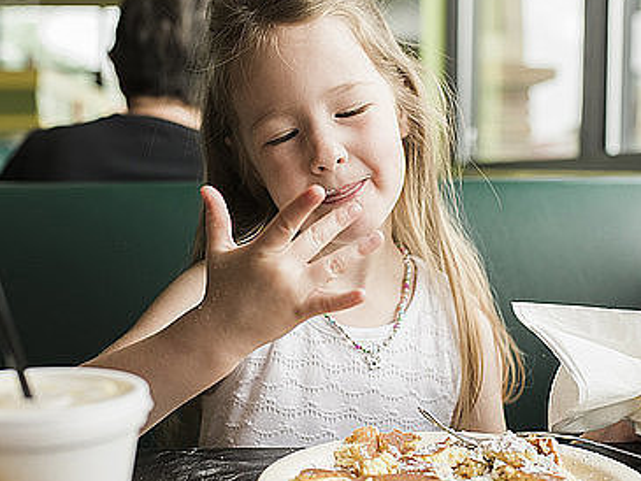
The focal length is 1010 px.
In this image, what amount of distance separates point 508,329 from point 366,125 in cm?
55

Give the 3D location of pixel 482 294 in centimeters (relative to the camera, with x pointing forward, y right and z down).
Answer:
(152, 24, 8)

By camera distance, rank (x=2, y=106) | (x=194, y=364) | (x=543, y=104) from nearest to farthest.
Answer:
(x=194, y=364)
(x=543, y=104)
(x=2, y=106)

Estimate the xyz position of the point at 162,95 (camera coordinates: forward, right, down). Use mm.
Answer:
(2260, -351, -321)

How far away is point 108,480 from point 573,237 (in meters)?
1.34

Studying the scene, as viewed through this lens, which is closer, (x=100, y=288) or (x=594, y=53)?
(x=100, y=288)

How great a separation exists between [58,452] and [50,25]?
17.4ft

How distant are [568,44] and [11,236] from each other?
240 cm

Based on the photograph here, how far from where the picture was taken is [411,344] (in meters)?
1.44

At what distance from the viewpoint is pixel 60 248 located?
5.41 feet

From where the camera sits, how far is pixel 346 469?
0.78 meters

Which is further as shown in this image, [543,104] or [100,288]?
[543,104]

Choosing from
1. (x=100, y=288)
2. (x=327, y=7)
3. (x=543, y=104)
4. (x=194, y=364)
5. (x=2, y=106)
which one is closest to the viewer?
(x=194, y=364)

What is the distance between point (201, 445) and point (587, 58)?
2107 mm

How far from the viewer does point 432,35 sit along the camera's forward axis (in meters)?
4.40

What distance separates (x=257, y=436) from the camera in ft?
4.49

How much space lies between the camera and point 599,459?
819 mm

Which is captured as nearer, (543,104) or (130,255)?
(130,255)

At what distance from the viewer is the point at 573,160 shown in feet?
10.5

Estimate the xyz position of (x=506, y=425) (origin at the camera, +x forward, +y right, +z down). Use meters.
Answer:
(1.63, 0.30, 0.30)

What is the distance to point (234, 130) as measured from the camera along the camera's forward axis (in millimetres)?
1437

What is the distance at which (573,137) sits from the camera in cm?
351

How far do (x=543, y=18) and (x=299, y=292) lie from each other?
3.17 meters
